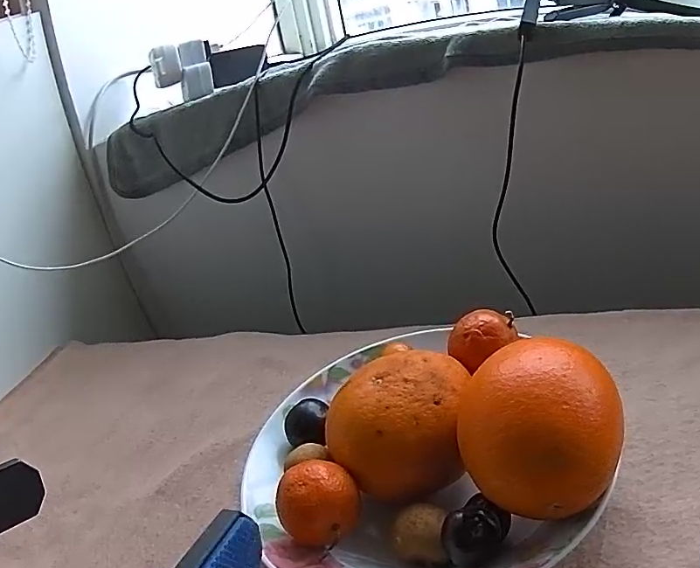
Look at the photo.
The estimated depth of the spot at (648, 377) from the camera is 27 centimeters.
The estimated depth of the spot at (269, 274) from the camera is 58 centimeters.
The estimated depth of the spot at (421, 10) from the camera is 115 centimeters.
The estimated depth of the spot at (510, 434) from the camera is 17 centimeters.
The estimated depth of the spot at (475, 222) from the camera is 48 centimeters.
